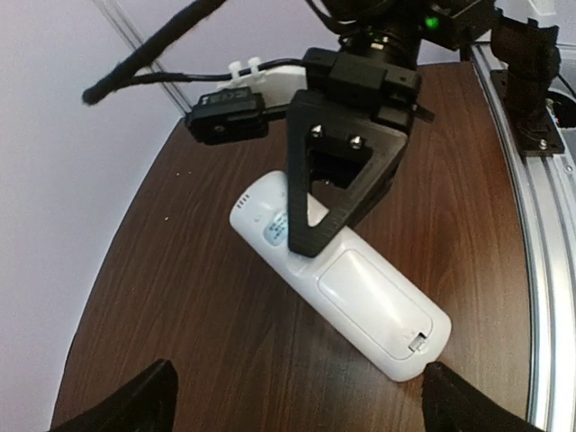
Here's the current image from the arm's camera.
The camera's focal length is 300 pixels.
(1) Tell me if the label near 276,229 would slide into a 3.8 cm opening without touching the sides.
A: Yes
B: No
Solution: A
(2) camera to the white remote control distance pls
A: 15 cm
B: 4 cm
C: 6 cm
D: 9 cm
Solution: A
